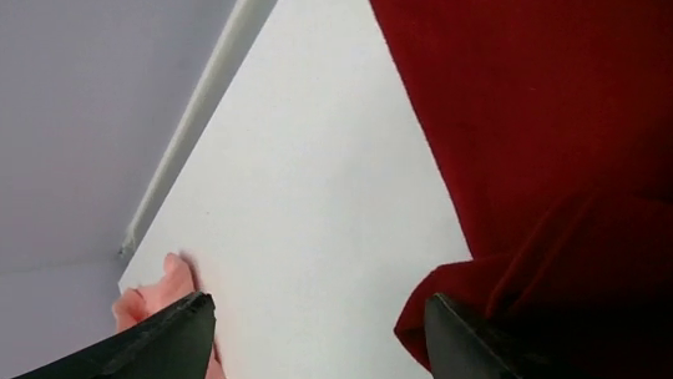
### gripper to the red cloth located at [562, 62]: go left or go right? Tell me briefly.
Right, as far as I can tell.

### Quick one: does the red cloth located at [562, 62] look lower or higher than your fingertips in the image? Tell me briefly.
In the image, the red cloth located at [562, 62] appears higher than the fingertips.

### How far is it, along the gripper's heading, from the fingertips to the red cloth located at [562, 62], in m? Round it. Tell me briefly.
Estimated 0.05 meters.

